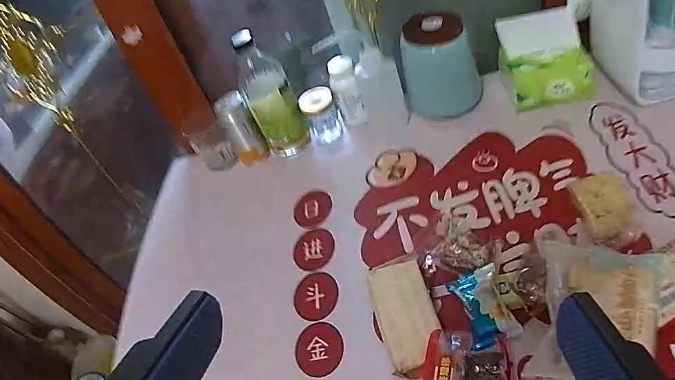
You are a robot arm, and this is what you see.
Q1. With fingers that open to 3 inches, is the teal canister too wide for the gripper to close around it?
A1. yes

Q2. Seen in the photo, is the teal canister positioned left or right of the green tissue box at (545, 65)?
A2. left

